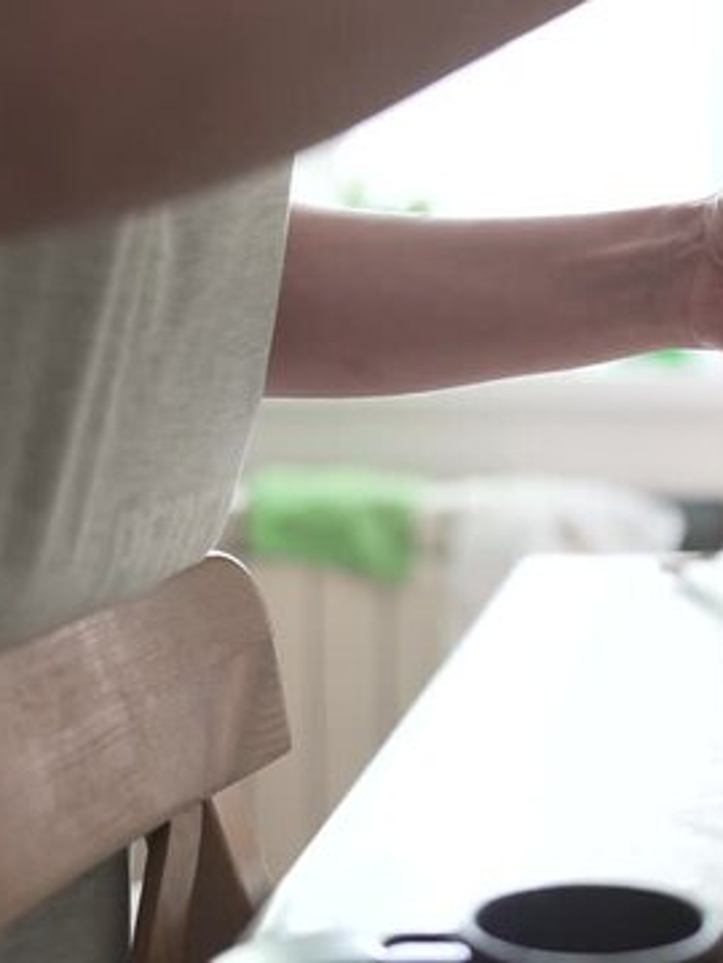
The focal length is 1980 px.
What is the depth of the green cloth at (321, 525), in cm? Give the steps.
Edges: (243, 504), (416, 533)
True span ≈ 20.0 cm
Span in the image = √((416 − 243)² + (533 − 504)²) = 175 px
Distance from the camera = focal length × true span ÷ span in the image = 1980 × 20.0 ÷ 175 = 226.3 cm
